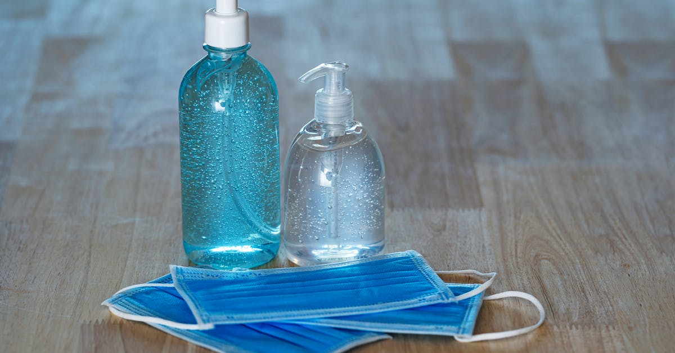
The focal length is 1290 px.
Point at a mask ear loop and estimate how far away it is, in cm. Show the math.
Pixel: (510, 331)
Opposite edges: (460, 342), (540, 302)
Size in the image = √((540 − 460)² + (342 − 302)²) = 89 px
Real size ≈ 5.9 cm
Depth = focal length × real size ÷ size in the image = 1290 × 5.9 ÷ 89 = 85.5 cm
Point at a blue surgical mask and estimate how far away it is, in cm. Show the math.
Pixel: (310, 291)
Opposite edges: (183, 296), (442, 282)
Size in the image = √((442 − 183)² + (296 − 282)²) = 259 px
Real size ≈ 17.7 cm
Depth = focal length × real size ÷ size in the image = 1290 × 17.7 ÷ 259 = 88.2 cm
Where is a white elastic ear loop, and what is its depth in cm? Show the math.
Pixel: (153, 318)
Opposite edges: (104, 301), (211, 328)
Size in the image = √((211 − 104)² + (328 − 301)²) = 110 px
Real size ≈ 7.2 cm
Depth = focal length × real size ÷ size in the image = 1290 × 7.2 ÷ 110 = 84.4 cm
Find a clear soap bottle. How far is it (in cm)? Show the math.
Pixel: (332, 181)
Opposite edges: (332, 260), (334, 61)
Size in the image = √((334 − 332)² + (260 − 61)²) = 199 px
Real size ≈ 14.1 cm
Depth = focal length × real size ÷ size in the image = 1290 × 14.1 ÷ 199 = 91.4 cm
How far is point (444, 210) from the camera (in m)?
1.04
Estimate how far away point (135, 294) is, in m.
0.89
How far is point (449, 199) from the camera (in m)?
1.06
